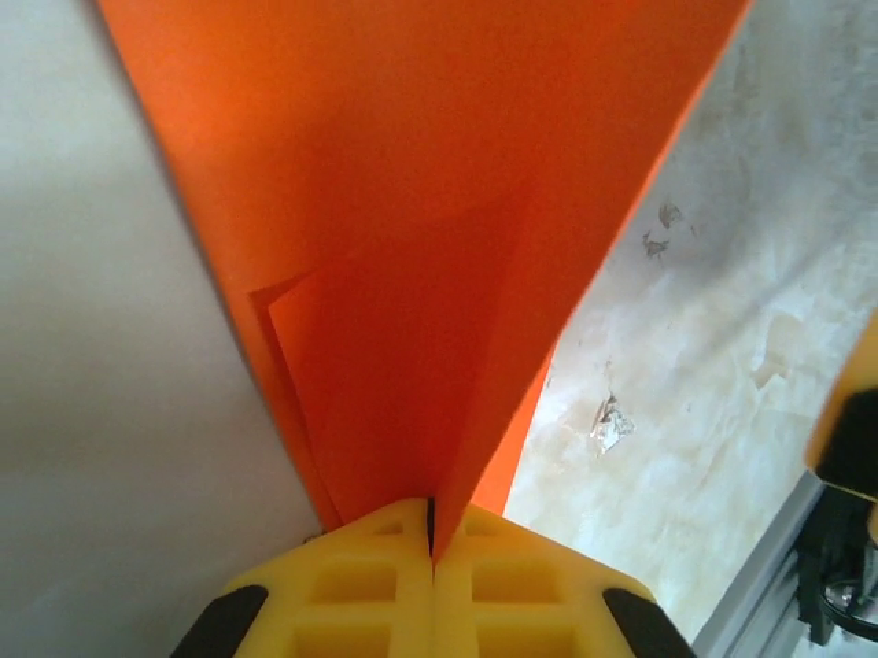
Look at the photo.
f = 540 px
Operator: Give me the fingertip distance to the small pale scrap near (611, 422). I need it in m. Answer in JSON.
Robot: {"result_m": 0.06}
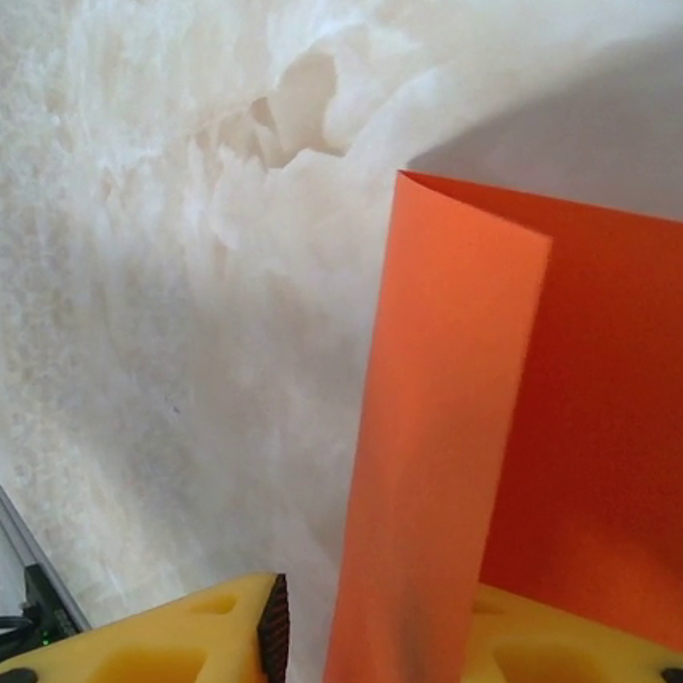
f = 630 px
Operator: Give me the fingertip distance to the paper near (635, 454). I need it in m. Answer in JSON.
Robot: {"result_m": 0.05}
